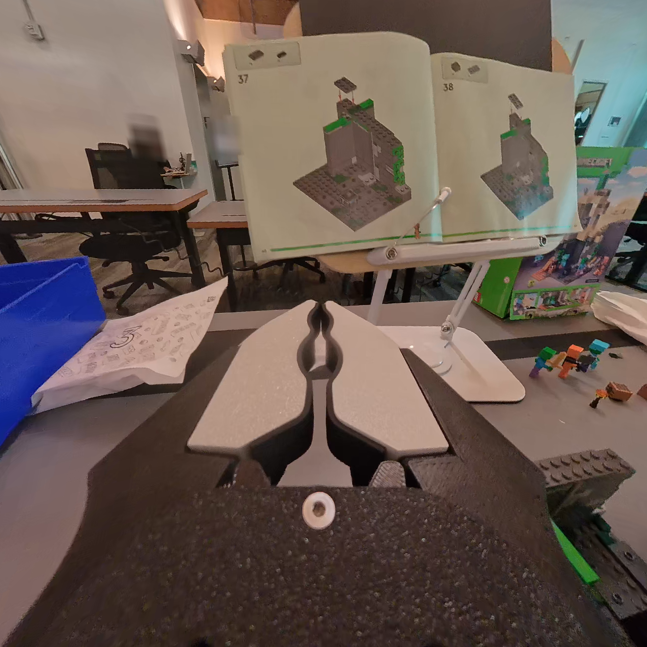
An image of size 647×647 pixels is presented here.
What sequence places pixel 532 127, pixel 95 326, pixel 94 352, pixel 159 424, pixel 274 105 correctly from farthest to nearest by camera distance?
pixel 95 326
pixel 94 352
pixel 532 127
pixel 274 105
pixel 159 424

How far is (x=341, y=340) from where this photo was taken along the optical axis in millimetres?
99

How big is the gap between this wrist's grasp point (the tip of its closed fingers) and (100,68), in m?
4.958

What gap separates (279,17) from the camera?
4.973 m

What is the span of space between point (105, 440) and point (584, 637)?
356 millimetres

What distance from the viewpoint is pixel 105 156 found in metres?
1.918

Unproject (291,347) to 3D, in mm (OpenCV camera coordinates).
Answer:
(-11, 8, 94)

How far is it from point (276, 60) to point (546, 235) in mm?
330

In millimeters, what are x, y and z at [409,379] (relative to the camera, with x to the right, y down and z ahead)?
(26, 17, 83)

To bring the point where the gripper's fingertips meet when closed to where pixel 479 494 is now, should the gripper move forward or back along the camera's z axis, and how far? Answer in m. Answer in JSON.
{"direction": "back", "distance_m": 0.088}

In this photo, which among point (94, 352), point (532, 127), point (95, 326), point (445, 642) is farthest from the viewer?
point (95, 326)

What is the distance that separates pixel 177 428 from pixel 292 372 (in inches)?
1.32

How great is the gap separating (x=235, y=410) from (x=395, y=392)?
0.147ft

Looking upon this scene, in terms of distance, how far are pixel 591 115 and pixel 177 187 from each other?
6.199m

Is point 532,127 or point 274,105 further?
point 532,127

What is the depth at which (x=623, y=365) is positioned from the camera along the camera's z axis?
15.30 inches

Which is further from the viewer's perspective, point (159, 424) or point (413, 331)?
point (413, 331)

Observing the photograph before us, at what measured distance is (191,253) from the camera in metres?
1.774

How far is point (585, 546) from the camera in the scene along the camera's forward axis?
19.9 centimetres

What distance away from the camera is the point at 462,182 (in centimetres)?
27.7

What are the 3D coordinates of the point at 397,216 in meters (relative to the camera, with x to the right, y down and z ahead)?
(0.069, -0.100, 0.252)

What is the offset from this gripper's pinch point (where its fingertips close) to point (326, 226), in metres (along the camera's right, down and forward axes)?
(0.004, -0.079, 0.102)

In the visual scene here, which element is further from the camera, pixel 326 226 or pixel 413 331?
pixel 413 331

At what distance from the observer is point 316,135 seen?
0.772 ft

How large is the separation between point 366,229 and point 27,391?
386mm

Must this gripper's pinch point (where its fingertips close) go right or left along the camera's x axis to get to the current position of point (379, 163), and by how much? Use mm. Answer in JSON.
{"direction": "right", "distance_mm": 51}

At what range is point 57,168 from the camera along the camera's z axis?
353.9 cm
